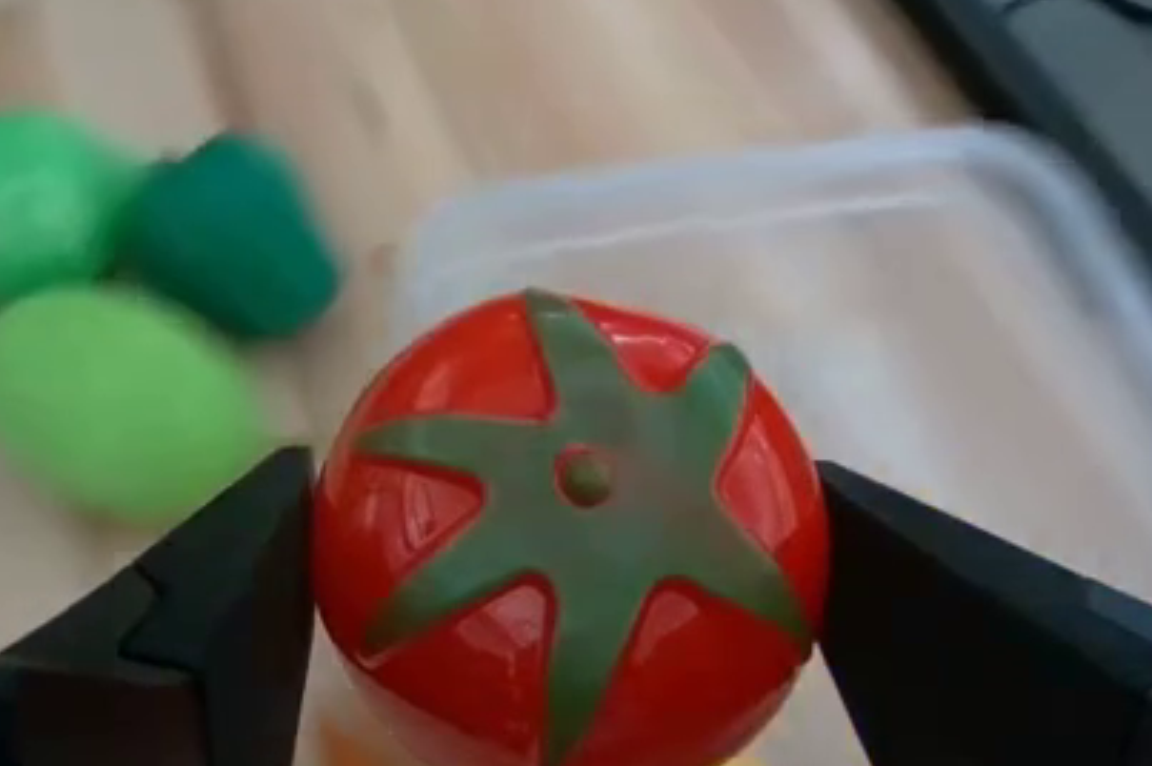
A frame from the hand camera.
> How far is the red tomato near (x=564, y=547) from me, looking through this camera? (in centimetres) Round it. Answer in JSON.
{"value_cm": 8}
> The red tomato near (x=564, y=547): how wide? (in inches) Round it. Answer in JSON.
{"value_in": 2}
